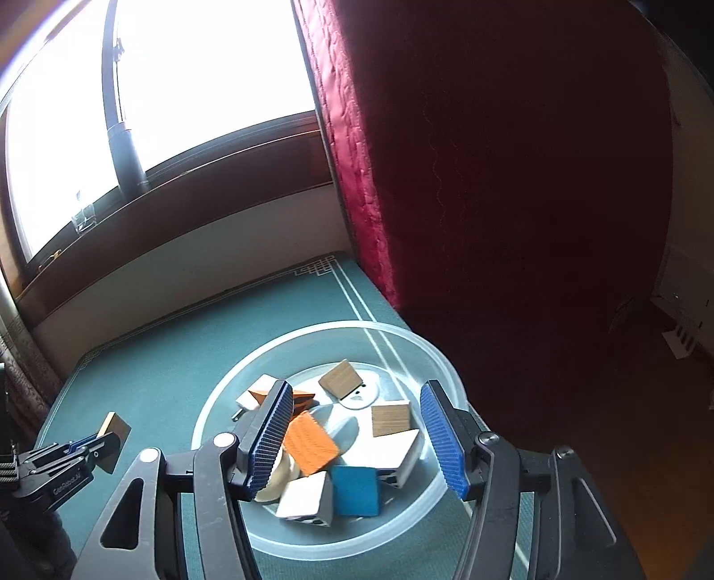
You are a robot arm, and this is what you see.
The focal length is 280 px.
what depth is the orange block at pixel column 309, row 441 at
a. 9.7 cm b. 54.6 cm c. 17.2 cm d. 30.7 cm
c. 17.2 cm
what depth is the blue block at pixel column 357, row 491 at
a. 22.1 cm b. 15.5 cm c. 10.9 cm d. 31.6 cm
b. 15.5 cm
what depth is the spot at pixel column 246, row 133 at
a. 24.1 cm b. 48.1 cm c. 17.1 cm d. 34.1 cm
b. 48.1 cm
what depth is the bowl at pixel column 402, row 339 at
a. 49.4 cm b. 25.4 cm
b. 25.4 cm
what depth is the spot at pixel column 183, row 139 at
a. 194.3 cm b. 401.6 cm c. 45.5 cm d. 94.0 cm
c. 45.5 cm
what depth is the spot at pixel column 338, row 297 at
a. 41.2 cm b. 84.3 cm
a. 41.2 cm
